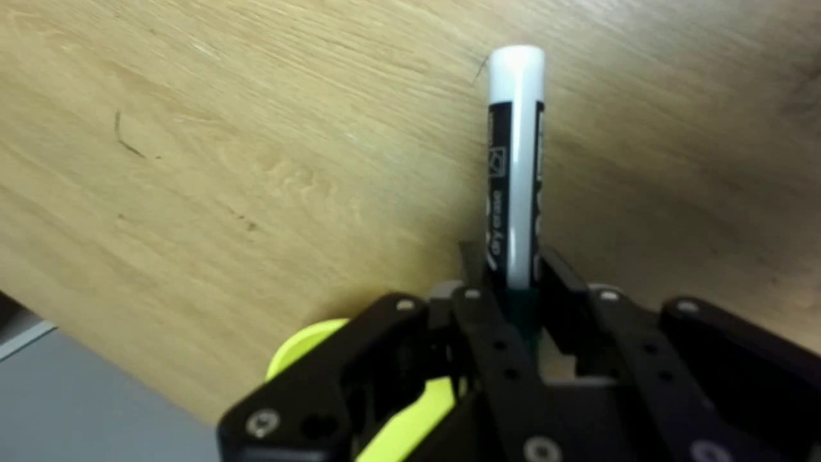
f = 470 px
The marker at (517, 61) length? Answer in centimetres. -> 7.5 cm or so.
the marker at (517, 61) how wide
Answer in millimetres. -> Close to 16 mm.
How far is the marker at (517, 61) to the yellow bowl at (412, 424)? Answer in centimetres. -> Roughly 32.4 cm in a straight line.
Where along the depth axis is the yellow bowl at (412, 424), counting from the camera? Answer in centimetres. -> I'd say 38.6 cm.
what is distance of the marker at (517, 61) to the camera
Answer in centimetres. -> Its depth is about 14.1 cm.
